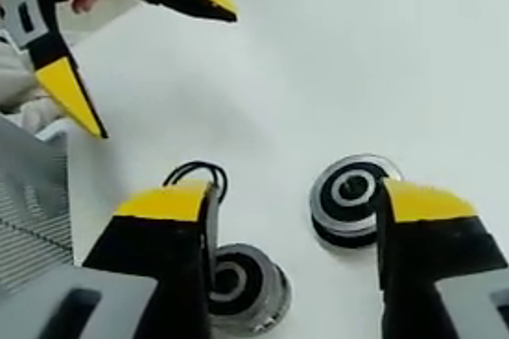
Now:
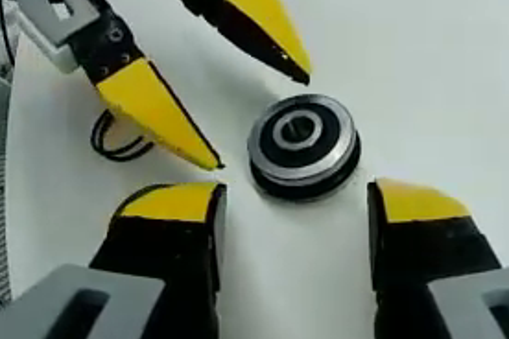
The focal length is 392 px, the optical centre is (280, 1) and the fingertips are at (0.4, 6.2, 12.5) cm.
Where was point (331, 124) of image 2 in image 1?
[380, 178]
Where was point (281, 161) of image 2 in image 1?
[340, 216]
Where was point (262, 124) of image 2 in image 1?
[321, 184]
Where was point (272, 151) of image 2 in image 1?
[331, 208]
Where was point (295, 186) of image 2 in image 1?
[353, 237]
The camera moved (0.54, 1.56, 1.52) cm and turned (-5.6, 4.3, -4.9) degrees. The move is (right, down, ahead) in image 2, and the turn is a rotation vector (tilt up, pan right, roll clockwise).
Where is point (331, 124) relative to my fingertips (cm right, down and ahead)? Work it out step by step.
Same point in image 1: (380, 178)
Lens distortion: too large to triangulate
Estimated depth: about 14.1 cm
Right of the camera: about 1.9 cm
Down from the camera: about 4.6 cm
From the fingertips = (right, down, depth) - fingertips = (1.9, 4.6, 14.1) - (0.4, 6.2, 12.5) = (1.5, -1.6, 1.6) cm
Between the fingers? no
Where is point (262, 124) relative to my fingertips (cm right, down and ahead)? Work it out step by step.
Same point in image 1: (321, 184)
Lens distortion: too large to triangulate
Estimated depth: about 15.0 cm
Right of the camera: about -0.7 cm
Down from the camera: about 4.9 cm
From the fingertips = (right, down, depth) - fingertips = (-0.7, 4.9, 15.0) - (0.4, 6.2, 12.5) = (-1.1, -1.3, 2.5) cm
Between the fingers? no
